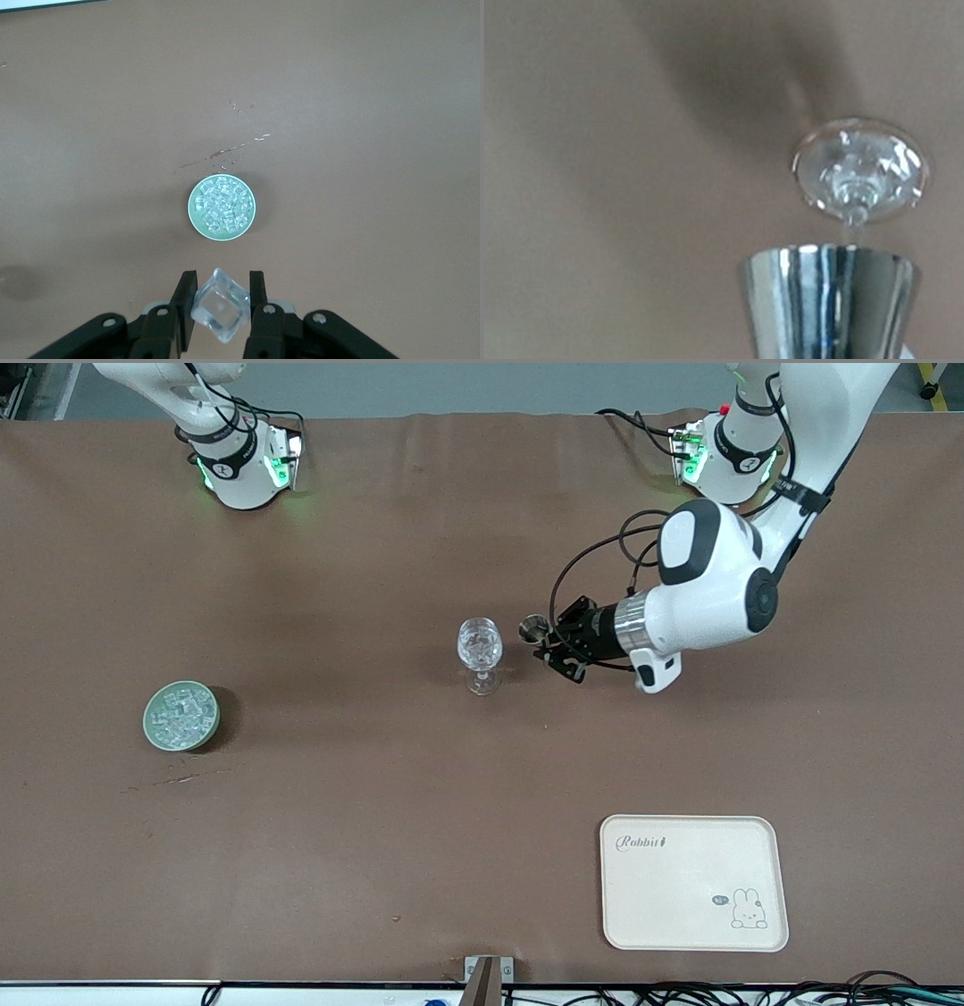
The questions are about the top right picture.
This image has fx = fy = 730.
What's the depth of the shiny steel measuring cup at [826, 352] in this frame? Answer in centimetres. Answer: 14.1 centimetres
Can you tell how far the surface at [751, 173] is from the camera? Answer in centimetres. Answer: 37.7 centimetres
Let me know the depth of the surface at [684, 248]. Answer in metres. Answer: 0.431 metres
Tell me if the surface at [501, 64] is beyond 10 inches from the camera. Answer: yes
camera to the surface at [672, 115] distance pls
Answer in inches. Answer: 14.2 inches
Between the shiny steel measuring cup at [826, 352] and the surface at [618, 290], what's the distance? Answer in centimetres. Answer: 34.3 centimetres
